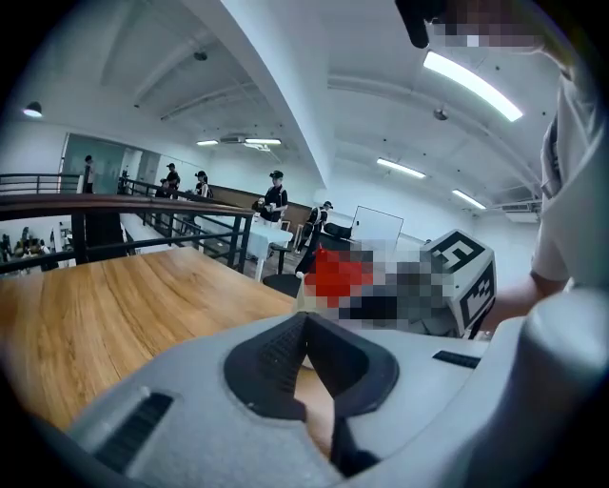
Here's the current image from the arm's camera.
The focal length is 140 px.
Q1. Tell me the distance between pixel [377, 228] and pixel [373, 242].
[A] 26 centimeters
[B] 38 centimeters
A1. [B] 38 centimeters

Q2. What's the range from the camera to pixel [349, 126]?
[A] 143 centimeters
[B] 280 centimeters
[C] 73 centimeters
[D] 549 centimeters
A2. [B] 280 centimeters

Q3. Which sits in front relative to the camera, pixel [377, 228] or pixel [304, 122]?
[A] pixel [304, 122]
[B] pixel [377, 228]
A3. [A] pixel [304, 122]

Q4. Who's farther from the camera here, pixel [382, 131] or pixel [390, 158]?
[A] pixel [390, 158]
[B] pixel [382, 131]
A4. [A] pixel [390, 158]

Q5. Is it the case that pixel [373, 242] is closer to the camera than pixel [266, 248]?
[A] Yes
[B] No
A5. [B] No

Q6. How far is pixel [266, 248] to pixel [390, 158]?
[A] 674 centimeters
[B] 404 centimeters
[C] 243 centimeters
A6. [B] 404 centimeters

